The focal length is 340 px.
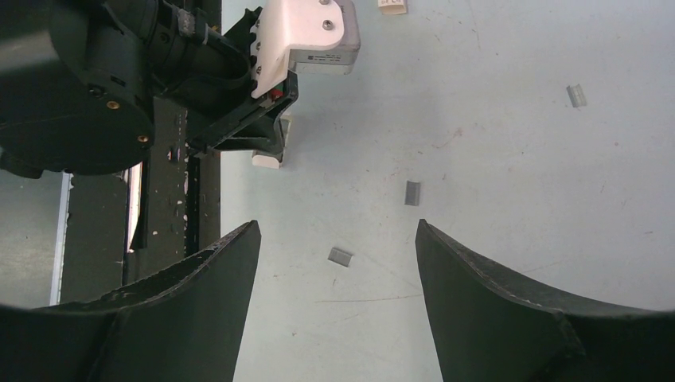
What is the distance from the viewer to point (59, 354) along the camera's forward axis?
0.153 feet

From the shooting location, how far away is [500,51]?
0.416m

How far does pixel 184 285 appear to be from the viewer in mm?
81

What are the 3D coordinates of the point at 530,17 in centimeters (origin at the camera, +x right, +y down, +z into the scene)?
(24.0, -22.0, 42.9)

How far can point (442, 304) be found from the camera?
0.368 feet

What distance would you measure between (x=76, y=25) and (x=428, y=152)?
32.2cm

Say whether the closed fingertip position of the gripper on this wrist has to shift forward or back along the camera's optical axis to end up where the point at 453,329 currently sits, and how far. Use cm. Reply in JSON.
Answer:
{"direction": "back", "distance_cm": 4.7}

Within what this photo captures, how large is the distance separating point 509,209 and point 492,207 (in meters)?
0.019

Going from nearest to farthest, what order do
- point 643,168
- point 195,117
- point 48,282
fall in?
point 195,117 → point 48,282 → point 643,168

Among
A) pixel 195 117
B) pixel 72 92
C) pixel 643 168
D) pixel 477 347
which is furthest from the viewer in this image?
pixel 643 168

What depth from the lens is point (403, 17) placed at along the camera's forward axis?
41.9 cm

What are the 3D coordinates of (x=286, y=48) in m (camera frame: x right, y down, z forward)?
(-0.029, -0.077, 0.183)

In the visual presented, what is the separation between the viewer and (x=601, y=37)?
42.7 centimetres

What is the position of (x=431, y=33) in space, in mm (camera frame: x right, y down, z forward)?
(111, -193, 416)

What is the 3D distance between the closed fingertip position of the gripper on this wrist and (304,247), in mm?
212

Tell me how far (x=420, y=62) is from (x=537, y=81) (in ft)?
0.471

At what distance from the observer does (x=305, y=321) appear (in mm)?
339

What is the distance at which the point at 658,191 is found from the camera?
15.24 inches

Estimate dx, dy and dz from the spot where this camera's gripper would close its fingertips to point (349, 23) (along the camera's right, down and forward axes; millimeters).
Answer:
(7, -112, 44)

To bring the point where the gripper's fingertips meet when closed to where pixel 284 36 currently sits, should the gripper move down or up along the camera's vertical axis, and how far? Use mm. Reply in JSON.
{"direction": "up", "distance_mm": 100}

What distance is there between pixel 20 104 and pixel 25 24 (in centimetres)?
2.7

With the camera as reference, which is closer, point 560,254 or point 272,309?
point 272,309

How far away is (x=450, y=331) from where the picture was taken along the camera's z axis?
0.104 metres

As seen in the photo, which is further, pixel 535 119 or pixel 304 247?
pixel 535 119

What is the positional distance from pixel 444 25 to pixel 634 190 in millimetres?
292

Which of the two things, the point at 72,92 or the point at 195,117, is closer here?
the point at 72,92

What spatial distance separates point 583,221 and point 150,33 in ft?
1.424
